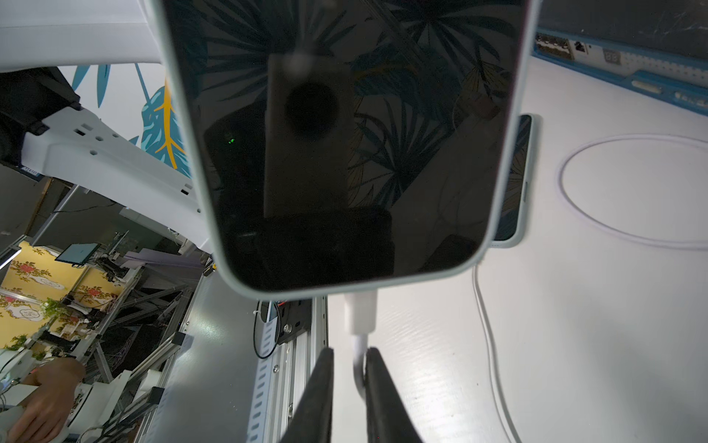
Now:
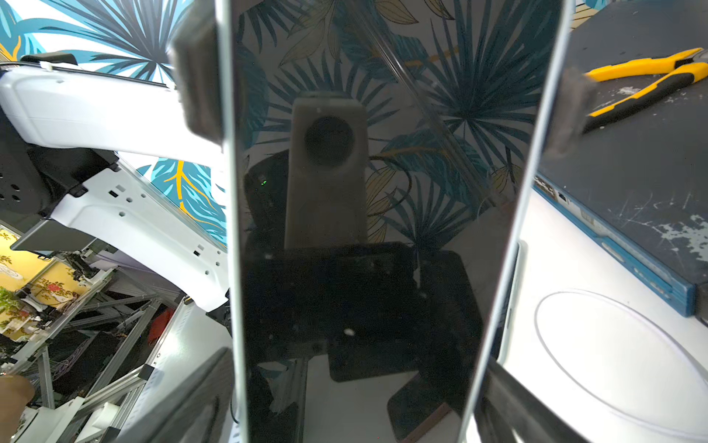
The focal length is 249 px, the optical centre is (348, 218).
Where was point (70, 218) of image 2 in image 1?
[41, 162]
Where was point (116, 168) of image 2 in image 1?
[79, 107]
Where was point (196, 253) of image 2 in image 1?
[184, 191]
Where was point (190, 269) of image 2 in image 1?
[180, 208]
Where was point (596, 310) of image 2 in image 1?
[629, 155]
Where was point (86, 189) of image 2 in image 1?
[47, 127]
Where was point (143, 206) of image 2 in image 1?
[117, 145]
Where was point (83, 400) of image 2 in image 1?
[131, 372]
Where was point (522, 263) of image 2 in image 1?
[537, 134]
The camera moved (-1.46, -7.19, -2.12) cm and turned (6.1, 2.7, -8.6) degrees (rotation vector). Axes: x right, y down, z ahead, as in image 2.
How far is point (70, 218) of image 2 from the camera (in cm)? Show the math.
Same point in image 1: (41, 162)
Lens distortion: small
Corrected for the turn = (41, 162) rotated by (-6.1, -2.7, 8.6) degrees = (30, 139)
Parallax in y = 139 - 218 = -79 px
Pixels from centre = 139 - 218 = -79 px
Depth = (focal length * move down - pixels from centre * move ahead) / parallax = (249 * (-7.19) - (-79) * (-2.12)) / (-79) = (-1790.31 - 167.48) / (-79) = -1957.79 / (-79) = 24.8 cm
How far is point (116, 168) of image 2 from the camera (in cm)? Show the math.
Same point in image 1: (79, 107)
Lens distortion: small
Corrected for the turn = (79, 107) rotated by (-6.1, -2.7, 8.6) degrees = (85, 94)
Parallax in y = 94 - 168 = -74 px
Pixels from centre = 94 - 218 = -124 px
Depth = (focal length * move down - pixels from centre * move ahead) / parallax = (249 * (-7.19) - (-124) * (-2.12)) / (-74) = (-1790.31 - 262.88) / (-74) = -2053.19 / (-74) = 27.7 cm
